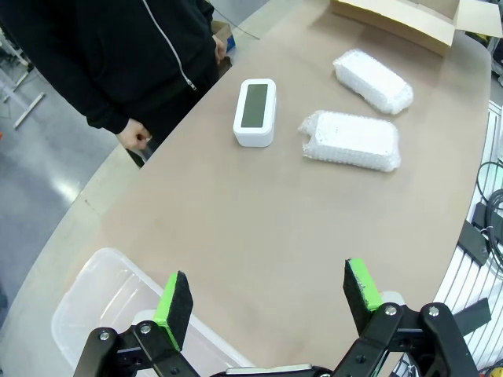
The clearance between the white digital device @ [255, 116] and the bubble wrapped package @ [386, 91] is 13.3 centimeters.
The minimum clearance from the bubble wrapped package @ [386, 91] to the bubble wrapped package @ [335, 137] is 4.6 centimeters.
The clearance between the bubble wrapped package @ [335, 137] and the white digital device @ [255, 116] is 4.7 centimeters.
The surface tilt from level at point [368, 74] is 1 degree.
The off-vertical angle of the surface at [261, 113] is 89 degrees.
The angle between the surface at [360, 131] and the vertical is 89 degrees.
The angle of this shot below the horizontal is 65 degrees.
